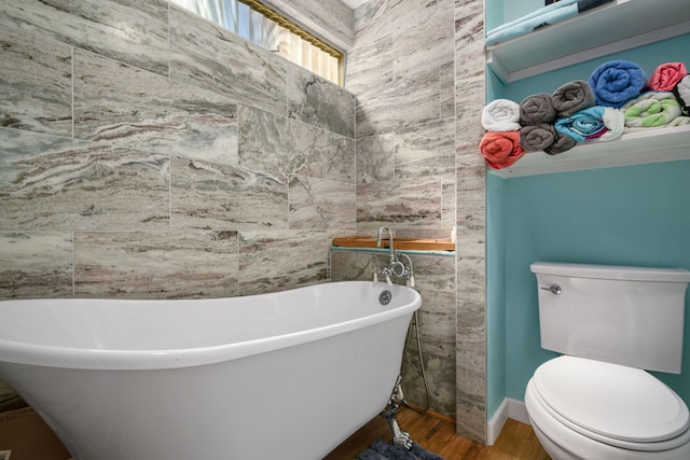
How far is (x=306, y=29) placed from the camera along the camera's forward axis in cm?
228

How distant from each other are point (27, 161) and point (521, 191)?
87.4 inches

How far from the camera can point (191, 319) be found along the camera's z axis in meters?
1.39

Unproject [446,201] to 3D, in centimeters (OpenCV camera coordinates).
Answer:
(64, -18, 198)

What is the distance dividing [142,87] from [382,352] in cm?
159

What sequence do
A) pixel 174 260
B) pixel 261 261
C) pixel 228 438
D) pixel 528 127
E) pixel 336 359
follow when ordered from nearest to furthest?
pixel 228 438, pixel 336 359, pixel 528 127, pixel 174 260, pixel 261 261

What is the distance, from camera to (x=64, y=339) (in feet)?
3.56

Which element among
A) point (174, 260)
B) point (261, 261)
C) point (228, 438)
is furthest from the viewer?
point (261, 261)

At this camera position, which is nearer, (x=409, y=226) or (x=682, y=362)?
(x=682, y=362)

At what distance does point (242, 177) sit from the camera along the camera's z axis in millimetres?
1795

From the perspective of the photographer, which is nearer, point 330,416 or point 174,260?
point 330,416

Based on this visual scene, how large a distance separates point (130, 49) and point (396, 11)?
5.65 ft

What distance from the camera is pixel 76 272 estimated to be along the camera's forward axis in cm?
131

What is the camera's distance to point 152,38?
1.48m

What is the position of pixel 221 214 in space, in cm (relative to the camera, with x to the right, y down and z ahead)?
(-67, -8, 172)

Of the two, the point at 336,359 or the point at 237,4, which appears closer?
the point at 336,359

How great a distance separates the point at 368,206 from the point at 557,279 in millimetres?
1327

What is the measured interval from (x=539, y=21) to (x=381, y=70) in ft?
3.85

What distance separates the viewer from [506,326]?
5.75ft

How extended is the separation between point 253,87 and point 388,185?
3.57 feet

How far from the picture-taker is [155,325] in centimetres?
132

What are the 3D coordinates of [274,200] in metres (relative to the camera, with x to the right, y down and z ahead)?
(-0.44, -0.18, 1.95)

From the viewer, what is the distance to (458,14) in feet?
5.08
